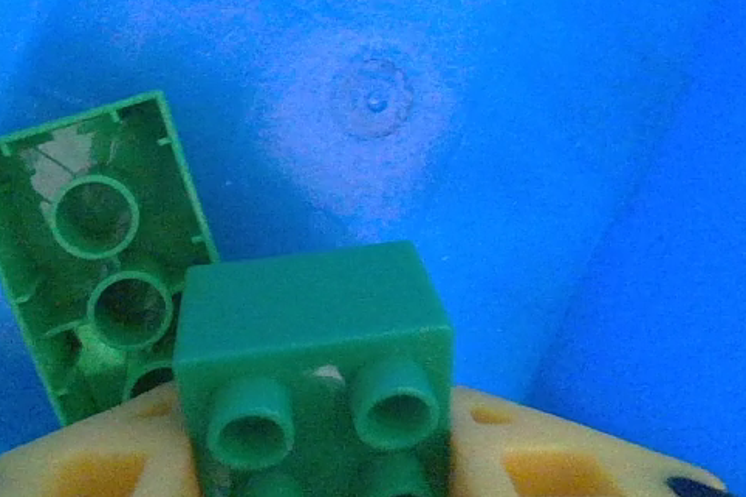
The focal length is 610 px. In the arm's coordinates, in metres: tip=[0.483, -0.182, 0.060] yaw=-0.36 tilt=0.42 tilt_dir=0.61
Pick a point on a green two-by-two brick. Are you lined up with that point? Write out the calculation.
Green two-by-two brick: at (316, 338)
Where the gripper would land: (324, 419)
Error right in the image: about -0.007 m
Error up in the image: about 0.021 m
Image right, in the arm's axes = (cos(yaw), sin(yaw)) = (cos(-0.36), sin(-0.36)) = (0.936, -0.352)
Image up, in the arm's axes = (-sin(yaw), cos(yaw)) = (0.352, 0.936)
Move = error right * image right + error up * image up = -0.007 * (0.936, -0.352) + 0.021 * (0.352, 0.936) = (0.001, 0.022) m
Goal = tip + move = (0.483, -0.182) + (0.001, 0.022) = (0.484, -0.160) m
Length of the move = sqrt(0.001^2 + 0.022^2) = 0.022 m
Lined up (within 0.02 m)? 0.022 >= 0.02, so no
